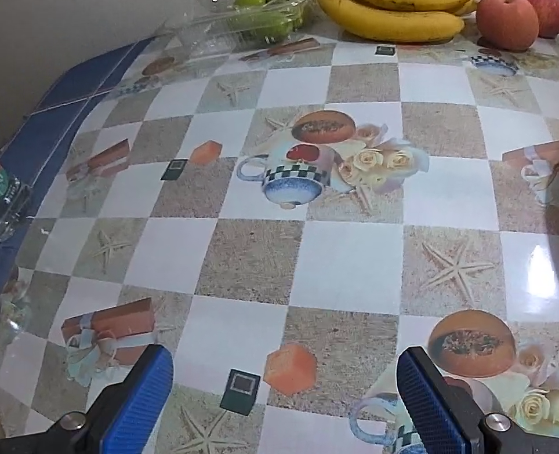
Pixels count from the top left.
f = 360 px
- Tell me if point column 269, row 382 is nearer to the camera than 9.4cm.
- No.
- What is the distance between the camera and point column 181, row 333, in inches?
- 8.5in.
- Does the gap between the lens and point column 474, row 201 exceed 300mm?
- No.
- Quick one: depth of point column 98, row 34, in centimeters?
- 53.2cm.
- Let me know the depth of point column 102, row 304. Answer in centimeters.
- 24.4cm.
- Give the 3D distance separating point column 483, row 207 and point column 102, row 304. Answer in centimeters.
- 28.3cm.
